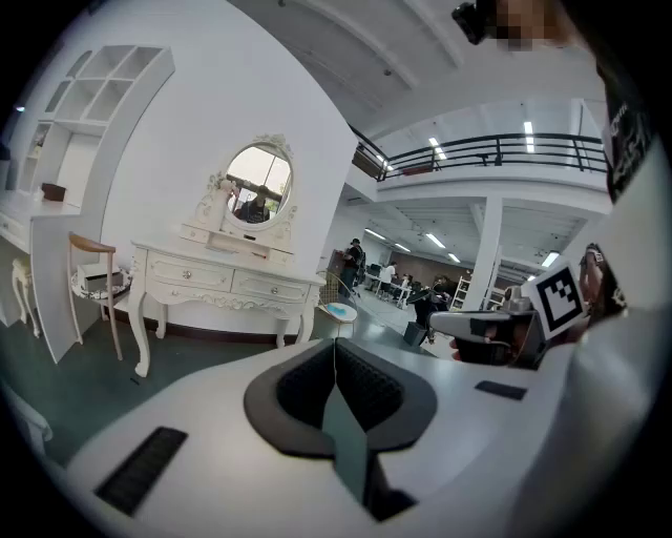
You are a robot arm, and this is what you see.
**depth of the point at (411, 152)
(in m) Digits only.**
2.86

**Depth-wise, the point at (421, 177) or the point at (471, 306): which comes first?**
point at (471, 306)

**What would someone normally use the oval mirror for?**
Looking at their reflection while grooming.

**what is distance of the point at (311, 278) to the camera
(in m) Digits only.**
0.85

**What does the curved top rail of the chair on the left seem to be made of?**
It seems to be made of wood.

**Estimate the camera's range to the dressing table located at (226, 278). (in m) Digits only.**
0.63

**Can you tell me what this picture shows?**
A wide-angle view from a gripper shows an ornate white vanity with an oval mirror against a white wall, shelves and a chair to the left, and a large open workspace with people and an upper balcony to the right.

